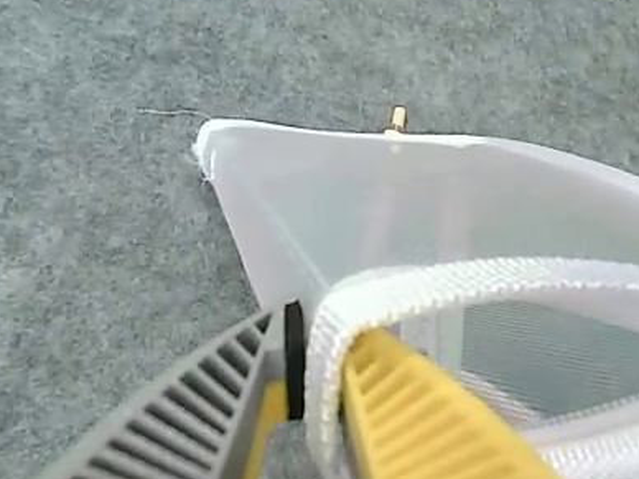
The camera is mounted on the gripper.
Say which is nearer to the lens: pixel [458, 275] or pixel [86, 91].
Answer:
It's pixel [458, 275].
What's the depth of pixel [66, 274] in this frame?
Answer:
Pixel [66, 274] sits about 26.8 cm away.
Is the camera closer to pixel [399, 88] than to pixel [83, 328]? (Y/N)
Answer:
N
Estimate depth: pixel [445, 5].
Answer:
It's about 33.7 cm away.
